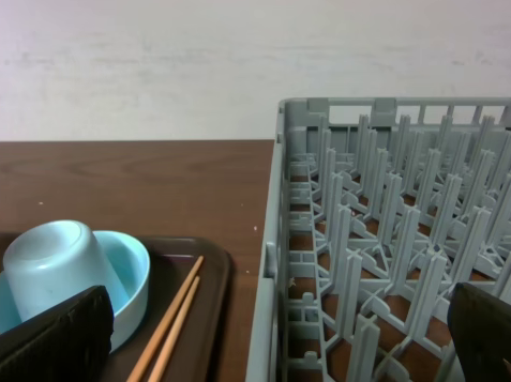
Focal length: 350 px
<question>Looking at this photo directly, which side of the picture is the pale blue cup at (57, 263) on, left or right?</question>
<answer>Left.</answer>
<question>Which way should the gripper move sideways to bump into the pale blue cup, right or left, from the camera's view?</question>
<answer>Left.</answer>
